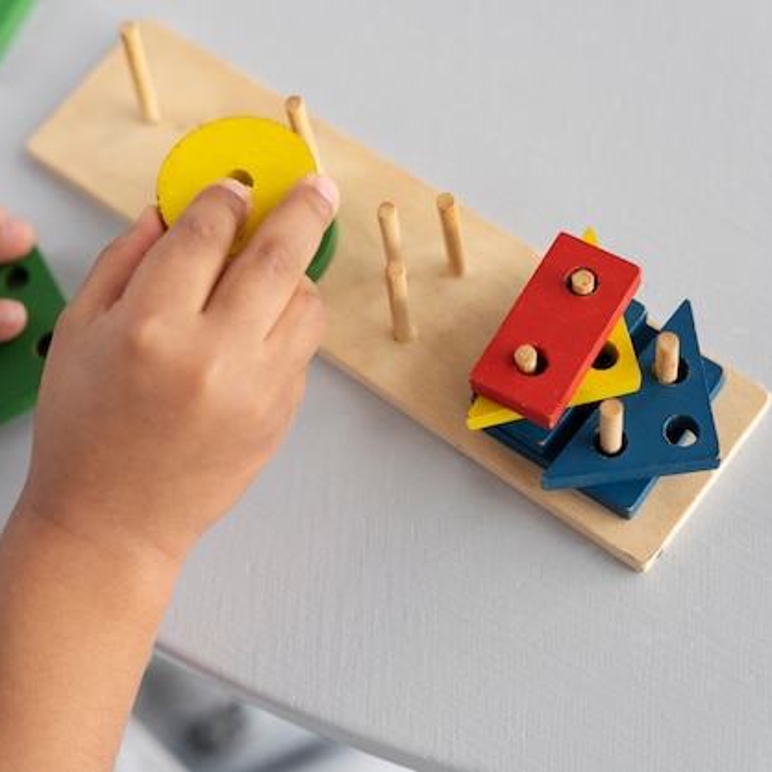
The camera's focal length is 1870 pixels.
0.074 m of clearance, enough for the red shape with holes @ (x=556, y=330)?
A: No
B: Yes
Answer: B
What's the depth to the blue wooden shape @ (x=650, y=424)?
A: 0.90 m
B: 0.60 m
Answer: B
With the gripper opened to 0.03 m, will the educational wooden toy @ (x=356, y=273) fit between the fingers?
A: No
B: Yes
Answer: A
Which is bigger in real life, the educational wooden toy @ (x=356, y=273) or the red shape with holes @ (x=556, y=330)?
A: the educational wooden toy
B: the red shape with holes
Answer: A
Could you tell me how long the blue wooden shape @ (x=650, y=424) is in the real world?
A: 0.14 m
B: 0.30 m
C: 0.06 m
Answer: C
